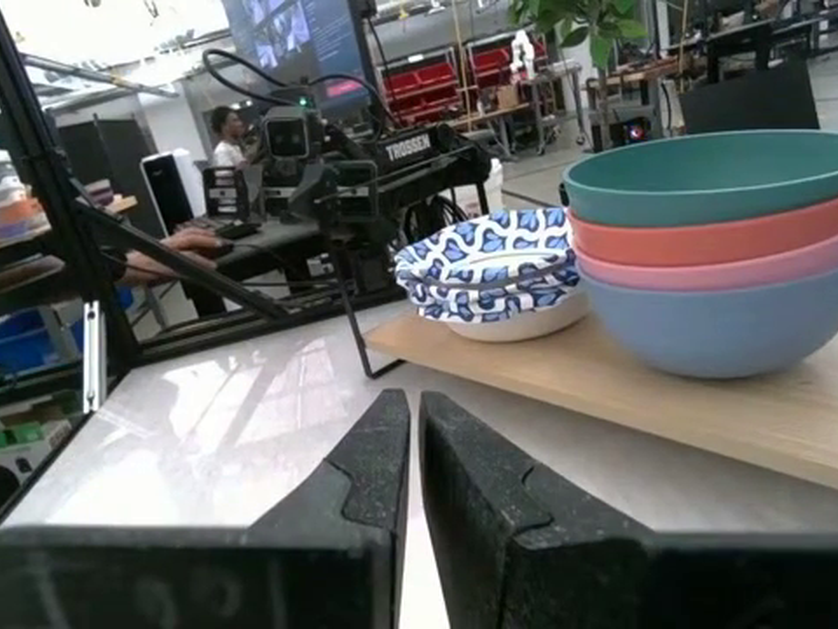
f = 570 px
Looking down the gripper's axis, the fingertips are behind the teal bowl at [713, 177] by 28.6 cm.
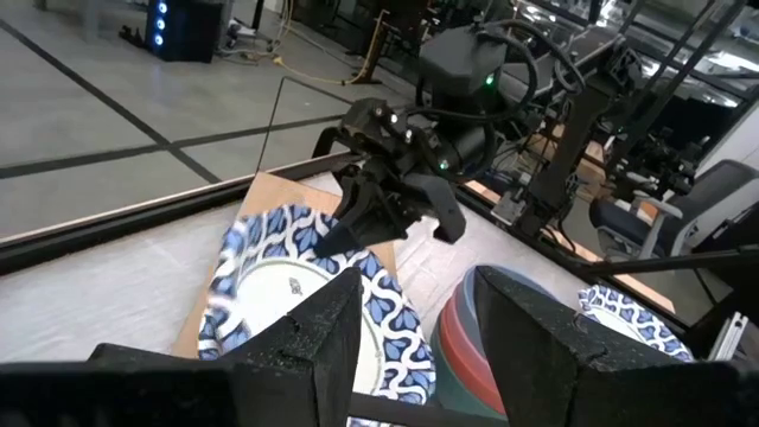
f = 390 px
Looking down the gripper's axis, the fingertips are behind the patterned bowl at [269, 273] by 19.4 cm.
